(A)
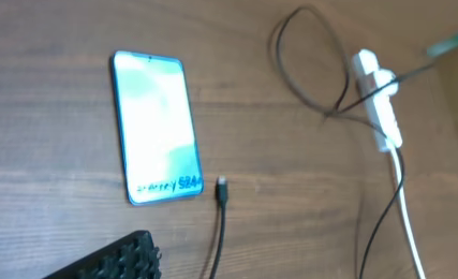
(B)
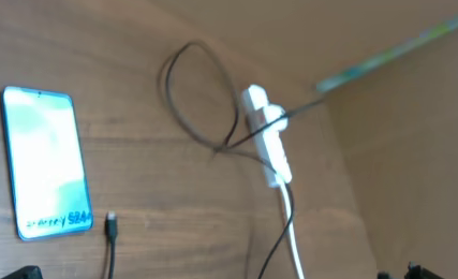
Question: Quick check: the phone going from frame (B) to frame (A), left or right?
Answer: Right.

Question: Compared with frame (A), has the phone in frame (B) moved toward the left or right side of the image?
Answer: Left.

